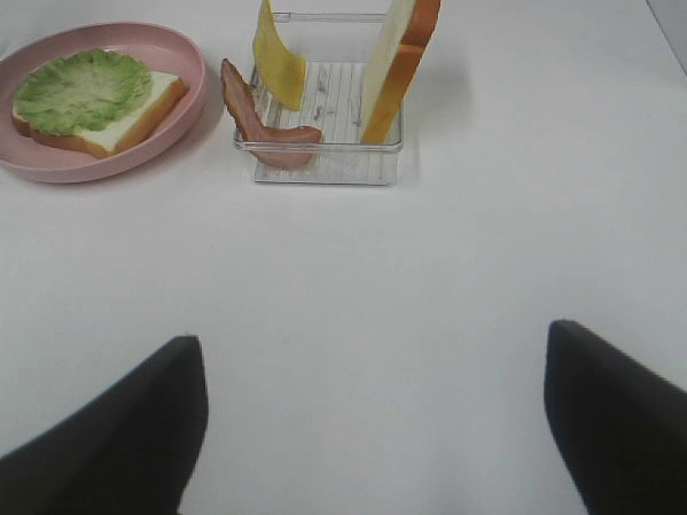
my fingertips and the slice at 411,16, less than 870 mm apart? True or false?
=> true
